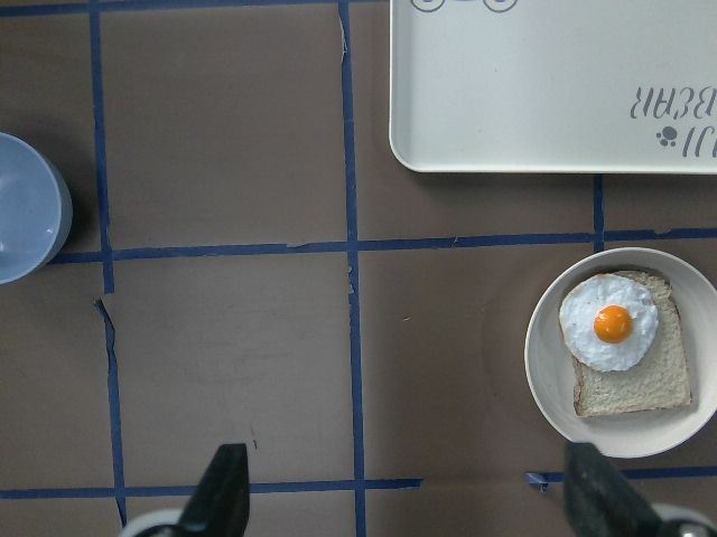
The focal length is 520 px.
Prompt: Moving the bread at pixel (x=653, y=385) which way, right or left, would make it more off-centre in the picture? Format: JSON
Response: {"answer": "right"}

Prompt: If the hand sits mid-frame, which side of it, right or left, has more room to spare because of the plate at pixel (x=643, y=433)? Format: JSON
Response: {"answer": "left"}

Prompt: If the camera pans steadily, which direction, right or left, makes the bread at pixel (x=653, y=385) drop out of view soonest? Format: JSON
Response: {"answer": "left"}

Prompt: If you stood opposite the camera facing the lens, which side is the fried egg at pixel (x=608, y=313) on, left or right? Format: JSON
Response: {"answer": "left"}

